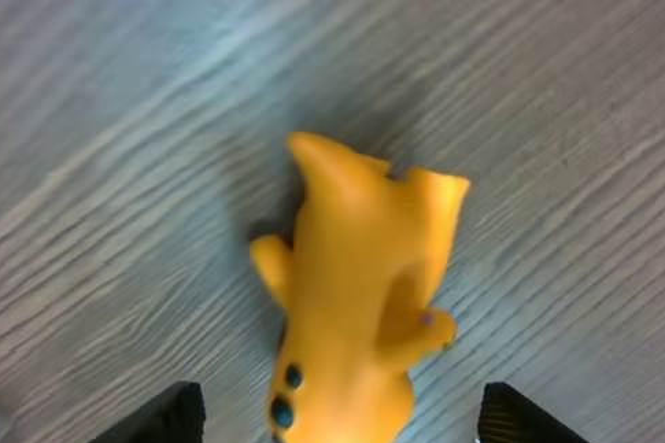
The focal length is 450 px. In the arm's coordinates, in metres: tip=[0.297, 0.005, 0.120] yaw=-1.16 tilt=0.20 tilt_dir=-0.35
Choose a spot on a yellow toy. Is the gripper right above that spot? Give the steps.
Yellow toy: at (358, 329)
Spot straight below the gripper: (305, 278)
Error right in the picture: about 0.018 m
Error up in the picture: about -0.016 m
Picture right, in the arm's axes = (cos(yaw), sin(yaw)) = (cos(-1.16), sin(-1.16)) = (0.399, -0.917)
Picture up, in the arm's axes = (-sin(yaw), cos(yaw)) = (0.917, 0.399)
Move = error right * picture right + error up * picture up = 0.018 * (0.399, -0.917) + (-0.016) * (0.917, 0.399) = (-0.007, -0.023) m
Goal = tip + move = (0.297, 0.005) + (-0.007, -0.023) = (0.290, -0.018) m
Distance to move = sqrt((-0.007)^2 + (-0.023)^2) = 0.024 m
Lined up (within 0.02 m)? 0.024 >= 0.02, so no
